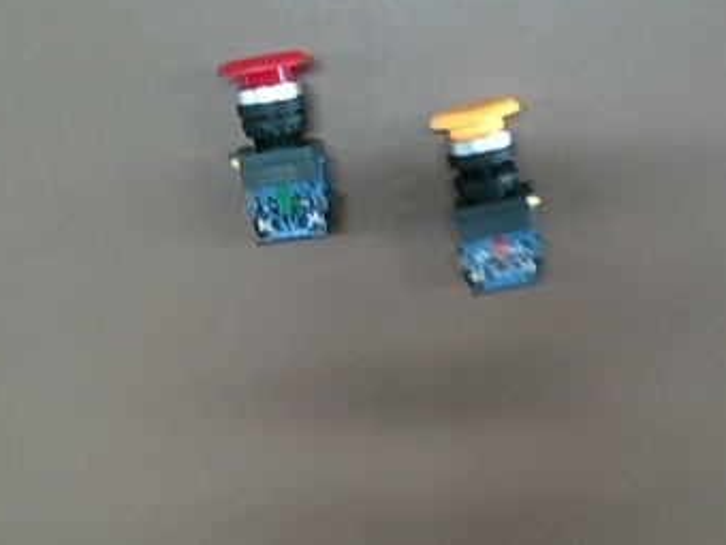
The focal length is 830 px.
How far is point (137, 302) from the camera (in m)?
0.408
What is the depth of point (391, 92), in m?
0.370
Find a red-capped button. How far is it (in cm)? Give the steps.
Position in the image: (261, 69)
Endpoints: (223, 78), (309, 61)
Apparent size = sqrt((309 - 223)^2 + (78 - 61)^2) = 88 px
True size ≈ 3.7 cm
Distance = focal length * true size / apparent size = 830 * 3.7 / 88 = 34.9 cm
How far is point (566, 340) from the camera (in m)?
0.407
